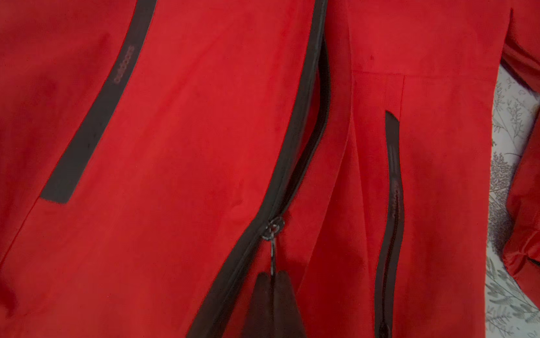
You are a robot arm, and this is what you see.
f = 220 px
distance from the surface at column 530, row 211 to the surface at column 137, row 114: 344 millimeters
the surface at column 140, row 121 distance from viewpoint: 111 millimeters
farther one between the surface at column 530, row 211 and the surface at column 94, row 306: the surface at column 530, row 211
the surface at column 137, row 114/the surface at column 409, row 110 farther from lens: the surface at column 409, row 110
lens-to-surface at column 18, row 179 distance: 103 millimeters
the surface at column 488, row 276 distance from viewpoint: 211 millimeters
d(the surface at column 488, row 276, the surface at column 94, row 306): 312 millimeters
